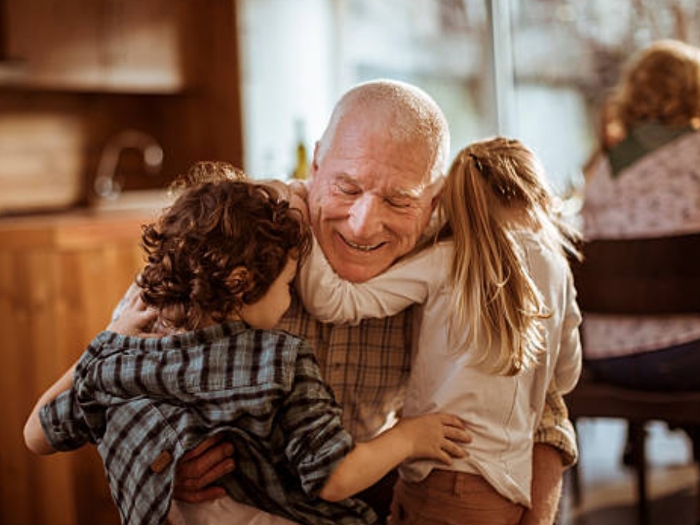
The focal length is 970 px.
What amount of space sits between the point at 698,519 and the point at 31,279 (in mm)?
2190

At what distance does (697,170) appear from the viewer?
2.75 m

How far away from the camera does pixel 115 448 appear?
53.9 inches

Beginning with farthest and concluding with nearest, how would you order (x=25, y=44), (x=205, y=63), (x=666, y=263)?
1. (x=205, y=63)
2. (x=25, y=44)
3. (x=666, y=263)

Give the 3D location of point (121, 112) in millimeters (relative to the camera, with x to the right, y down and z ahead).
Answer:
(-1423, -935, 6037)

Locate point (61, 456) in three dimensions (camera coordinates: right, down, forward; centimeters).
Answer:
(-84, 57, 283)

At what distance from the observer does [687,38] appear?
4.42m

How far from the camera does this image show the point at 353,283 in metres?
1.50

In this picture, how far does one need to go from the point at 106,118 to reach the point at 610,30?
118 inches

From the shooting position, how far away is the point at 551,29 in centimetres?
523

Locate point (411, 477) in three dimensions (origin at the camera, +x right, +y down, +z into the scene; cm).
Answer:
(10, 33, 151)

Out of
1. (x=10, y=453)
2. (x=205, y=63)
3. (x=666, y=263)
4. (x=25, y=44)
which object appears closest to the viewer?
(x=666, y=263)

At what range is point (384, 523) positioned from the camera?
169cm

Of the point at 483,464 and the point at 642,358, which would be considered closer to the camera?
the point at 483,464

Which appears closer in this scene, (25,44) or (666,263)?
(666,263)

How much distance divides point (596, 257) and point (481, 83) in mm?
3248

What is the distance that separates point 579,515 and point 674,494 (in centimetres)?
40

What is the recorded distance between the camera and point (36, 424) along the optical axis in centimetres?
146

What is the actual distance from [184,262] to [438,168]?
443 millimetres

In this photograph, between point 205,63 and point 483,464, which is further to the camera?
point 205,63

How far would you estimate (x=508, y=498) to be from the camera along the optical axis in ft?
4.91

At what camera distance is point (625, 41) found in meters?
4.83

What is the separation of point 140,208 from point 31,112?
32.1 inches
